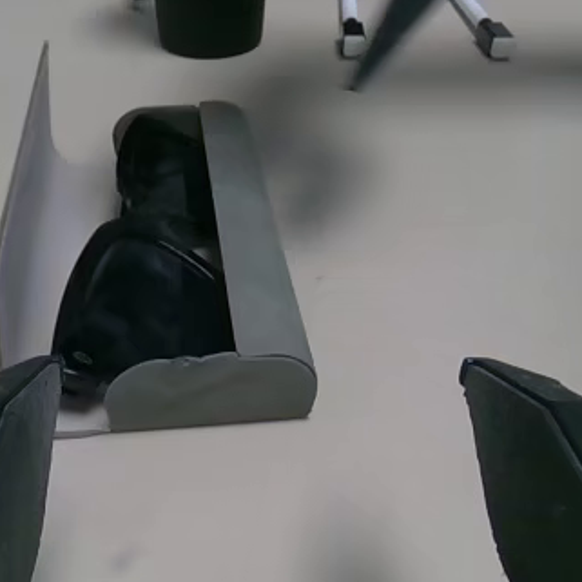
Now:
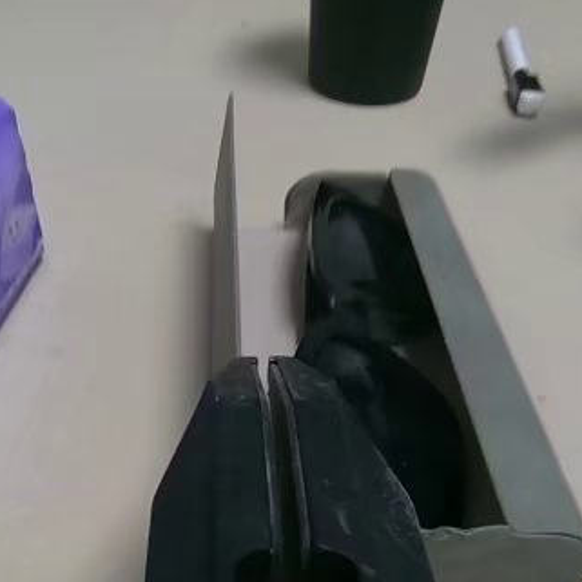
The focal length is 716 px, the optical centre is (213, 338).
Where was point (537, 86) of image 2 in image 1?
[360, 31]
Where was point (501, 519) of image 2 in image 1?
[231, 348]
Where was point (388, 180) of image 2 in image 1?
[197, 111]
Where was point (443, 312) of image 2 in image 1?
[218, 206]
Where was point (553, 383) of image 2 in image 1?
[331, 266]
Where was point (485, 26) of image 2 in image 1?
out of view
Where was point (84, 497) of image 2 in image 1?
out of view
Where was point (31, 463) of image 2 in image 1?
out of view
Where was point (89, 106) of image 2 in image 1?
out of view
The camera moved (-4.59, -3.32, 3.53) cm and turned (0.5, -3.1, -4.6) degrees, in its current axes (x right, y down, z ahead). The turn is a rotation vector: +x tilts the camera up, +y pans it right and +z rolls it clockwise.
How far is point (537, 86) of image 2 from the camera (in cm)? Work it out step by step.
In image 1: (360, 31)
Lens distortion: small
Corrected for the turn = (360, 31) rotated by (-0.5, 3.1, 4.6) degrees = (425, 49)
Shift in x = 425 - 537 = -112 px
Pixels from centre = 425 - 213 = 212 px
Depth = (focal length * move right - pixels from centre * move ahead) / shift = (716 * (-4.59) - 212 * 3.53) / (-112) = (-3286.44 - 748.36) / (-112) = -4034.8 / (-112) = 36.0 cm
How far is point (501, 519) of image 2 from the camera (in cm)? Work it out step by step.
In image 1: (231, 348)
Lens distortion: small
Corrected for the turn = (231, 348) rotated by (-0.5, 3.1, 4.6) degrees = (269, 357)
Shift in x = 269 - 501 = -232 px
Pixels from centre = 269 - 213 = 56 px
Depth = (focal length * move right - pixels from centre * move ahead) / shift = (716 * (-4.59) - 56 * 3.53) / (-232) = (-3286.44 - 197.68) / (-232) = -3484.12 / (-232) = 15.0 cm
